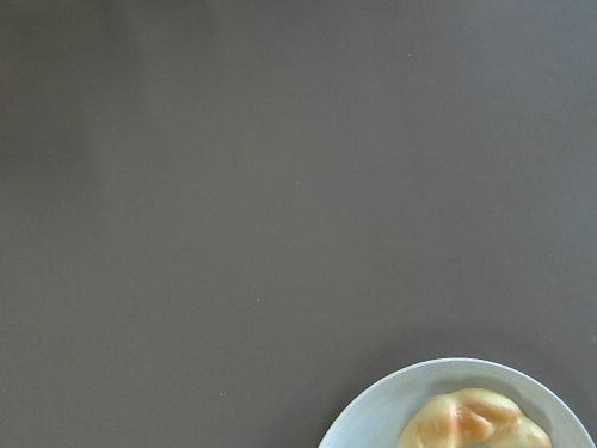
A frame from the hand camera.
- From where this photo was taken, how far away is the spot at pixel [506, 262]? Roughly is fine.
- Looks like 383mm.
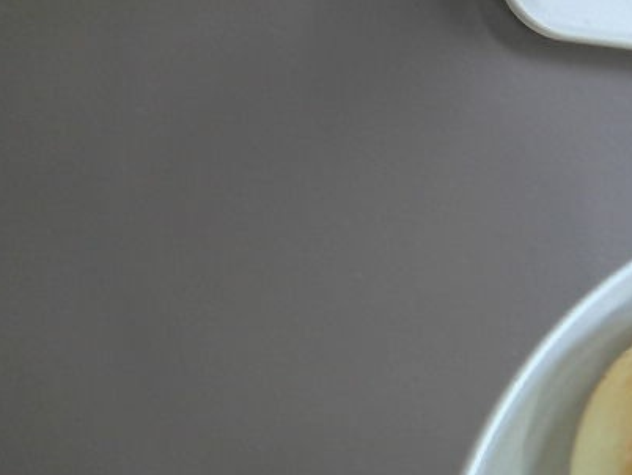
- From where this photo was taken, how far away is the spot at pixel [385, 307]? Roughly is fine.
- Looks like 295mm.
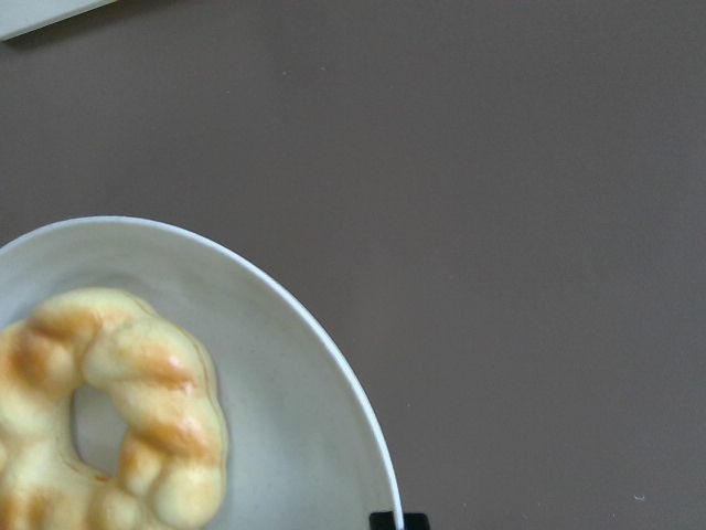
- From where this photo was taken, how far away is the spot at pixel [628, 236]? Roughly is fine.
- Looks like 275mm.
